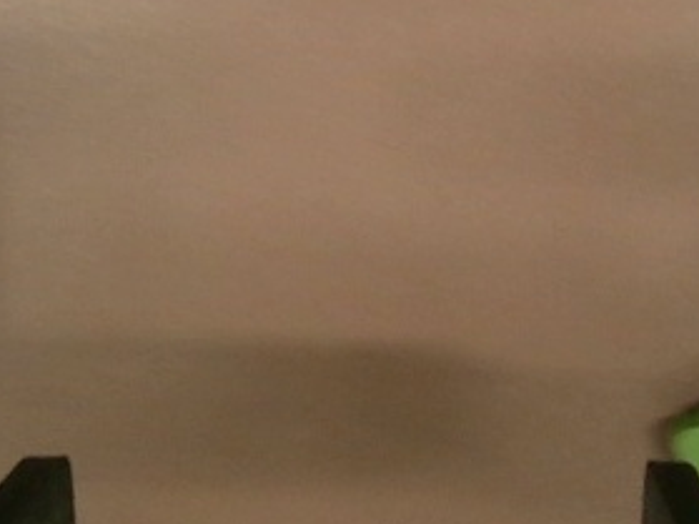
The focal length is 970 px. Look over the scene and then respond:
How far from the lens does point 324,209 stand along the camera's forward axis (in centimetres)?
22.1

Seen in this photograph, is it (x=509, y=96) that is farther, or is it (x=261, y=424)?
(x=261, y=424)

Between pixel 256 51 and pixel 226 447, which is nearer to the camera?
pixel 256 51

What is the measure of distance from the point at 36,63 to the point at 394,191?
0.086 meters

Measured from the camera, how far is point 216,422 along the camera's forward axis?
23.7cm

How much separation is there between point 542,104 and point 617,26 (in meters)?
0.023

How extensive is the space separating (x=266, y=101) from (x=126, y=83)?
0.105 feet

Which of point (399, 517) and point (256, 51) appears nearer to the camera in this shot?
point (256, 51)

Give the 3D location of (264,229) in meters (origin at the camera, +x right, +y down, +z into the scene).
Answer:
(-0.019, -0.008, 0.224)

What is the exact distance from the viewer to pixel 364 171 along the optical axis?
0.715 feet

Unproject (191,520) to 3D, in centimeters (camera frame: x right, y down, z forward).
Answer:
(-3.7, 6.1, 24.4)

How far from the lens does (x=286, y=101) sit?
0.216 m

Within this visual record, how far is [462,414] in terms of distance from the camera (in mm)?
230

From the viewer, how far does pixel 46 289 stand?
0.764 feet

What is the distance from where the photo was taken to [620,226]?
0.704 feet

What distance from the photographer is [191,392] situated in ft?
0.772

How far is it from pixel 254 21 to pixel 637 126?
0.088 m

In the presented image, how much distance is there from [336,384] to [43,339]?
0.228ft

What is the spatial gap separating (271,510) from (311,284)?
0.056 metres

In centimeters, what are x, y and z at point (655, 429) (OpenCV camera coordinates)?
(7.1, 3.9, 22.5)

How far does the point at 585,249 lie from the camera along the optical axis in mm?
217
